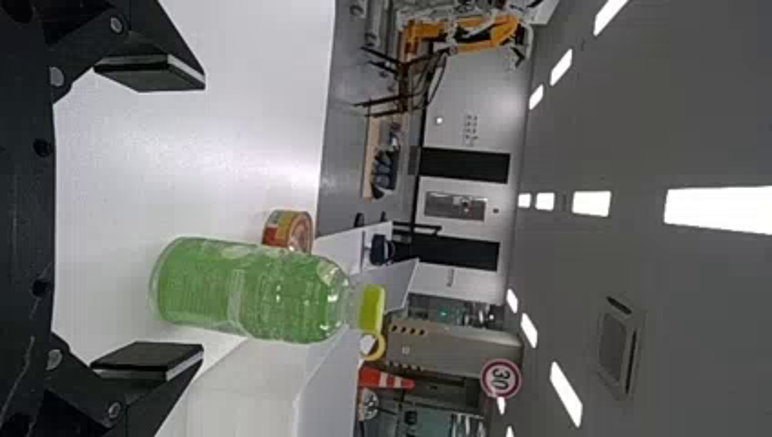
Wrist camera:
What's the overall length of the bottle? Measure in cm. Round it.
around 15 cm
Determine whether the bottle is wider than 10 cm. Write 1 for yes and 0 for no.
0
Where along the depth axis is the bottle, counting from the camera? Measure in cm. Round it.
around 25 cm
